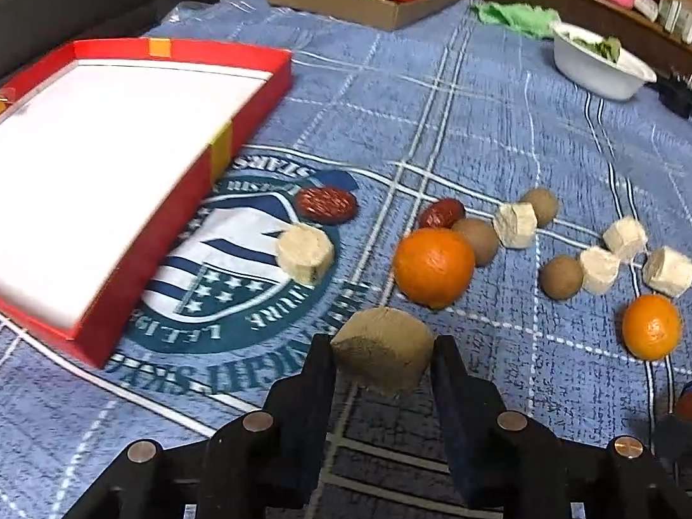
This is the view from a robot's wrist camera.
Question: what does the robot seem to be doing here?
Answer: picking up a pale chunky piece

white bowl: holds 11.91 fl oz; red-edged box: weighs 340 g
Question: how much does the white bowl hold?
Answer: the white bowl holds 11.91 fl oz.

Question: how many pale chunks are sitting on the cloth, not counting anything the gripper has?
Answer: there are five of them on the cloth.

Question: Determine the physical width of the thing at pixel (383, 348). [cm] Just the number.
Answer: 2.8

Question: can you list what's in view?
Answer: there's a black gripper, orange citrus fruits, wrinkly red dried fruits, round brown balls, pale chunks, a red-edged box with a white inside, a white bowl and a green cloth, all around a blue patterned tablecloth.

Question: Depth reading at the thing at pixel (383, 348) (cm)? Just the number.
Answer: 10.8

